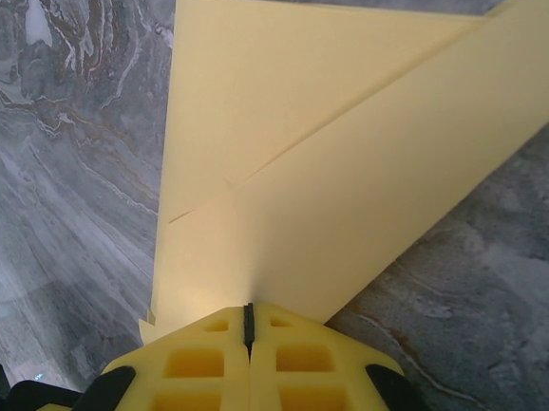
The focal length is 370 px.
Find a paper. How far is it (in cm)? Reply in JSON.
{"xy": [309, 165], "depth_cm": 7.5}
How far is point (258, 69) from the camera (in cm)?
7.9
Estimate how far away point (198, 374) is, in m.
0.072
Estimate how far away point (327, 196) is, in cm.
7.5
